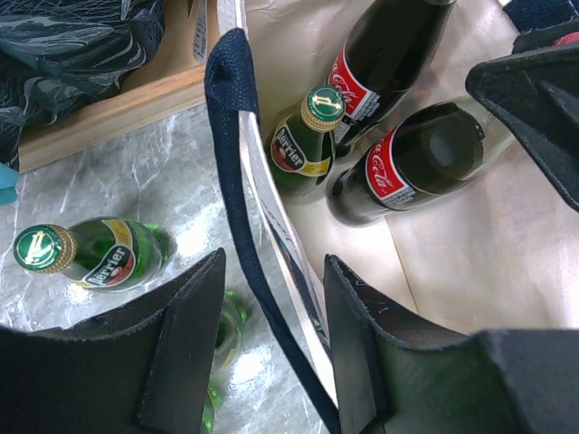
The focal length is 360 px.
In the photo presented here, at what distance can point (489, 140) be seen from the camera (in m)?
0.19

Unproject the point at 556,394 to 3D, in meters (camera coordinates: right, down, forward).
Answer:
(0.023, 0.015, 0.030)

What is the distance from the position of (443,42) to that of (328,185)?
0.643 ft

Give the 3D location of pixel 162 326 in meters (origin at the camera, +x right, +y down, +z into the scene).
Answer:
(-0.028, 0.024, 0.077)

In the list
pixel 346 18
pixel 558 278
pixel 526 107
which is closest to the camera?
pixel 526 107

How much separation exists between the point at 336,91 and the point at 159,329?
7.61 inches

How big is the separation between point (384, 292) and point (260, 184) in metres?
0.29

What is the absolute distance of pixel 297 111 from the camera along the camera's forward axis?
26.8 centimetres

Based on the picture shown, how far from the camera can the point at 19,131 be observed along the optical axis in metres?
0.24

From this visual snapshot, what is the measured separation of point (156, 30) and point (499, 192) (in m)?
0.34

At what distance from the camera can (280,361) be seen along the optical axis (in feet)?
1.26

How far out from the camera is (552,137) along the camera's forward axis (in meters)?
0.14

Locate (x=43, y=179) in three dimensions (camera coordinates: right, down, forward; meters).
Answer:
(-0.261, -0.043, 0.374)

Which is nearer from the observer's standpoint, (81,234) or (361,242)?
(81,234)

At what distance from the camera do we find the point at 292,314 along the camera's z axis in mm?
389

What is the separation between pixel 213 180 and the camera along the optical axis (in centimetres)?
39.8

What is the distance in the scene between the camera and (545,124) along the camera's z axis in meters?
0.14

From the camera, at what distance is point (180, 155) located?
397 mm

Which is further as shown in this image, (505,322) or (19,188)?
(19,188)

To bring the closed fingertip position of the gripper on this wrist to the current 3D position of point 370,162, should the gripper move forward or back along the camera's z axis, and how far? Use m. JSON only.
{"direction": "forward", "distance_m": 0.116}

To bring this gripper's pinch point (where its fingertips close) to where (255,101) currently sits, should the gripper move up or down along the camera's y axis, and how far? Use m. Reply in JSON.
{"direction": "up", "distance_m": 0.066}

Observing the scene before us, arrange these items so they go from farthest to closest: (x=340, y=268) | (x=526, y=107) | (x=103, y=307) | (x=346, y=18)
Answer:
(x=103, y=307)
(x=346, y=18)
(x=526, y=107)
(x=340, y=268)

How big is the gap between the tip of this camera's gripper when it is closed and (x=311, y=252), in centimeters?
25.2

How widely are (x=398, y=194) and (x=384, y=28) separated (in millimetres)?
106

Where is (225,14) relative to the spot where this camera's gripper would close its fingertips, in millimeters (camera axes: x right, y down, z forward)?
(-23, -114, 15)

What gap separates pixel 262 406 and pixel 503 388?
394 mm

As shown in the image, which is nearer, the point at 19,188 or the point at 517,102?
the point at 517,102
